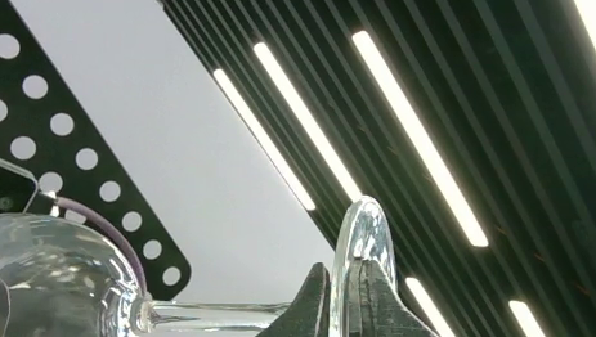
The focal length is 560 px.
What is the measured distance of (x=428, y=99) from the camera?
2357mm

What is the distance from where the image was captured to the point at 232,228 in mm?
903

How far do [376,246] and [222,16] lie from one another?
3129 millimetres

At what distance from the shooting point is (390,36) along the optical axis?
2.320 meters

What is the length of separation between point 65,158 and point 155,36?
1.108 feet

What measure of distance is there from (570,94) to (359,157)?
1.406 meters

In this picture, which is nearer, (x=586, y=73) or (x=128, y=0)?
(x=128, y=0)

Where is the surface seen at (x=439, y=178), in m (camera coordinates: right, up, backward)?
(0.645, -0.044, -2.483)

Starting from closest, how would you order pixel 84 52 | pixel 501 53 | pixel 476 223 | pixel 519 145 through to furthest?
1. pixel 84 52
2. pixel 501 53
3. pixel 519 145
4. pixel 476 223

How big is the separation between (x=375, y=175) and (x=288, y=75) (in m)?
0.700

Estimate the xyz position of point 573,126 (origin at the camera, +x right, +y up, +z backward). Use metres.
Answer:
(0.961, 0.147, -1.865)

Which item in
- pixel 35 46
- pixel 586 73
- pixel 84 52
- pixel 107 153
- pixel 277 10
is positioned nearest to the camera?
pixel 35 46

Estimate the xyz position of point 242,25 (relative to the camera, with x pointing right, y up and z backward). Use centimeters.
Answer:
(-28.6, 76.0, -304.1)

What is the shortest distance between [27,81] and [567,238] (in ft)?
6.885

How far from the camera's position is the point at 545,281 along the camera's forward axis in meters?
2.404

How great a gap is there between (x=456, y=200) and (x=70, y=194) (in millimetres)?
2127

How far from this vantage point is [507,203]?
232.1 cm

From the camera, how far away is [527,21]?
1644mm

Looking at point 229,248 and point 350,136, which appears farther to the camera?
point 350,136

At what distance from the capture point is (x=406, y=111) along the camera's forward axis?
241.3 cm

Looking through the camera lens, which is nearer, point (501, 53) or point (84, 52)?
point (84, 52)

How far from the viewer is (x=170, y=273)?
0.678 m

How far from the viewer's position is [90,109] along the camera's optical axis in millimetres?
831
